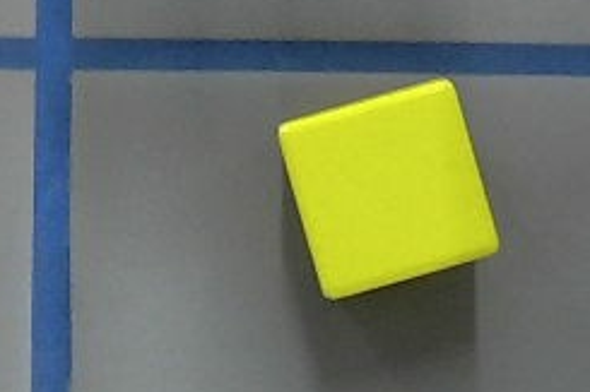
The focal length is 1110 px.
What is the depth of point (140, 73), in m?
0.335
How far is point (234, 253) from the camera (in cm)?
33.6
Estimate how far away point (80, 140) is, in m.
0.333
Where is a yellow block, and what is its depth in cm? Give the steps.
Location: (381, 169)
Opposite edges: (363, 102), (413, 278)
Size in pixels = √((413 - 363)² + (278 - 102)²) = 183 px
Actual size ≈ 4.9 cm
Distance from the camera = focal length · actual size / size in pixels = 1110 · 4.9 / 183 = 29.7 cm
